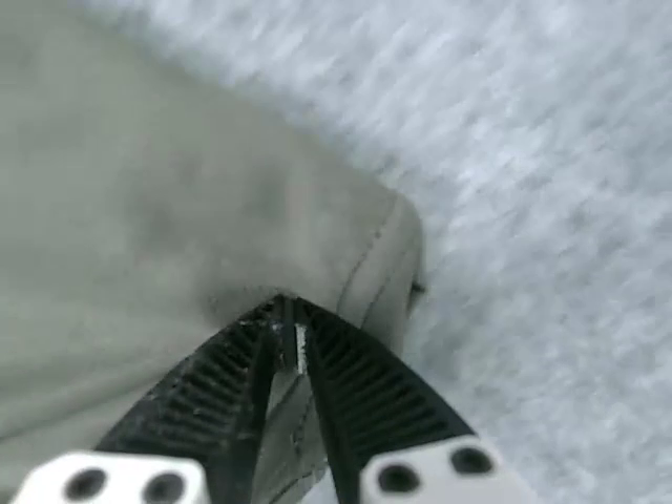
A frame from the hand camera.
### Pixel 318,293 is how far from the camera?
12.0 centimeters.

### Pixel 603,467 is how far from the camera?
14.1 centimeters.

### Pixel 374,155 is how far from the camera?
10.9 centimeters.

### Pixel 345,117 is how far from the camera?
10.6 centimeters.

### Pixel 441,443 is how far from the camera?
8.1 centimeters.

